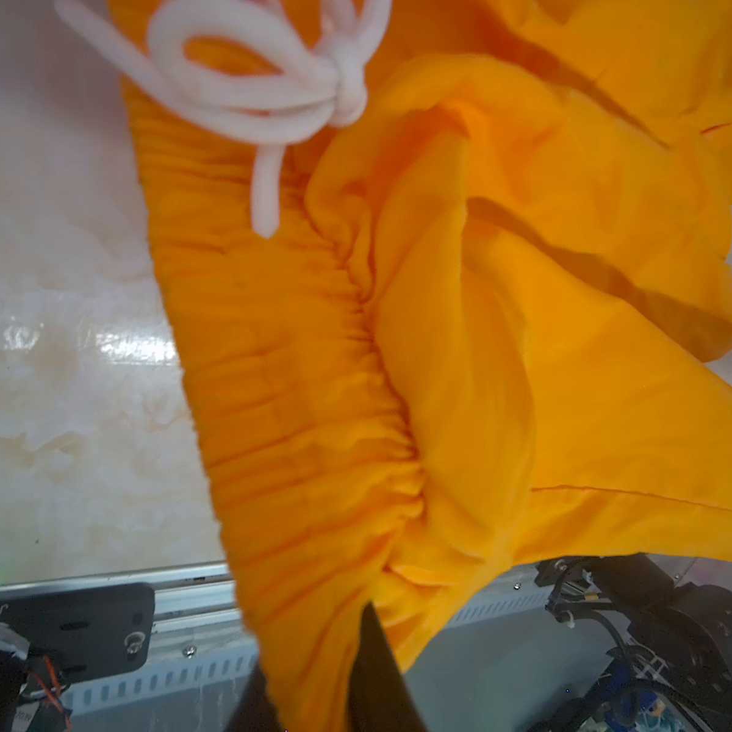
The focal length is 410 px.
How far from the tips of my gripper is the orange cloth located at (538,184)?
About 18.8cm from the orange cloth located at (538,184).

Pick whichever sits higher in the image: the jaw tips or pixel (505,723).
The jaw tips are higher in the image.

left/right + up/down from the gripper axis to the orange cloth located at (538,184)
The gripper should go 10.1cm right and 7.3cm up.

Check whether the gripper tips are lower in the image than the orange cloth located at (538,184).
Yes.

